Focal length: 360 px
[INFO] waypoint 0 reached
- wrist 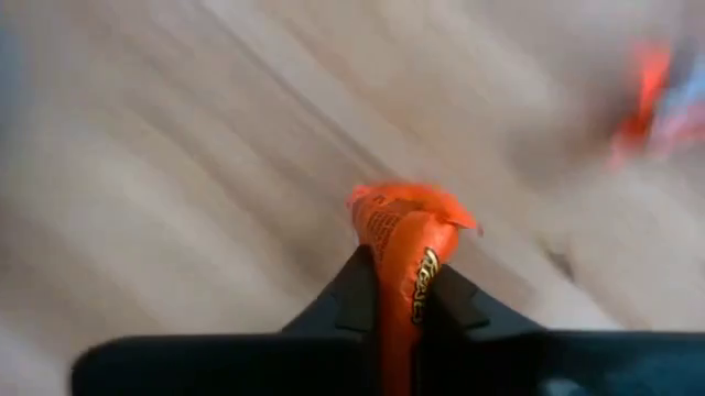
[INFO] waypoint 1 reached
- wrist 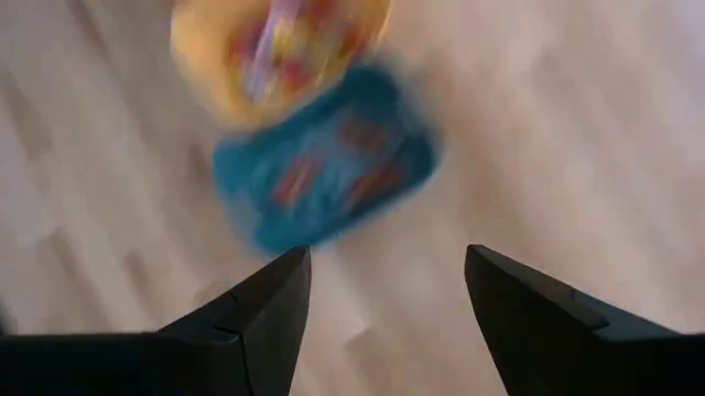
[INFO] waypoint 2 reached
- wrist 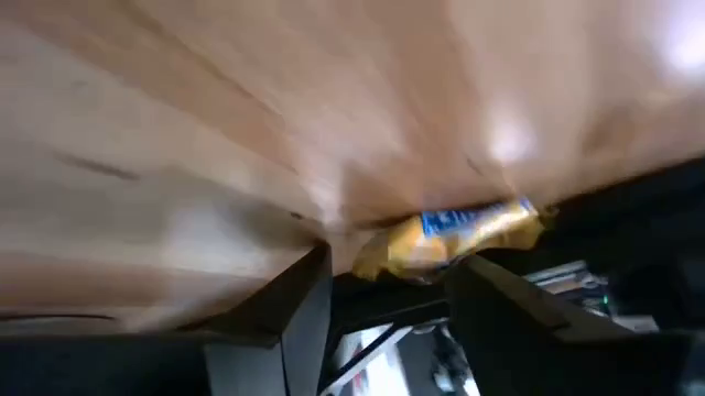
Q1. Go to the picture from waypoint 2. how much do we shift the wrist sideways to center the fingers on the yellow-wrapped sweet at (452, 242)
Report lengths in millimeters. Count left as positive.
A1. -15

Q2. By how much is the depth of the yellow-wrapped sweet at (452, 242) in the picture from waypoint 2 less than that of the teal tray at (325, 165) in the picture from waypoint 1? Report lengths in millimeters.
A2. 213

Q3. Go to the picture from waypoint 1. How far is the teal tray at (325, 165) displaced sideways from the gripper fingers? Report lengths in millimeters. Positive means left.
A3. 40

